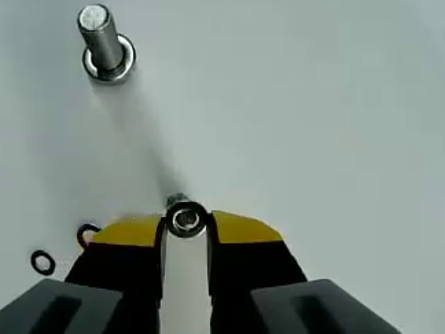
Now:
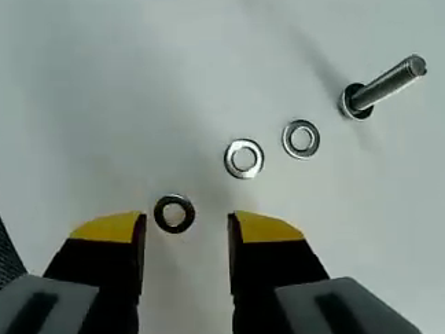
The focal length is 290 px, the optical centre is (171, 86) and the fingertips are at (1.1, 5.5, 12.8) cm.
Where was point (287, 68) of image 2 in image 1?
[138, 175]
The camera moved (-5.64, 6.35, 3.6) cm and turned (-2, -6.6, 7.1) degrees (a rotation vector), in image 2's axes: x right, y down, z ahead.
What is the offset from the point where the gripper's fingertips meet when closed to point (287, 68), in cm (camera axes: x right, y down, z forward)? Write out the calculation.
Same point in image 1: (138, 175)
Lens distortion: too large to triangulate
Estimated depth: about 14.9 cm
Right of the camera: about 6.4 cm
Down from the camera: about -1.0 cm
Offset = (right, down, depth) - fingertips = (6.4, -1.0, 14.9) - (1.1, 5.5, 12.8) = (5.3, -6.5, 2.1) cm
Between the fingers? no
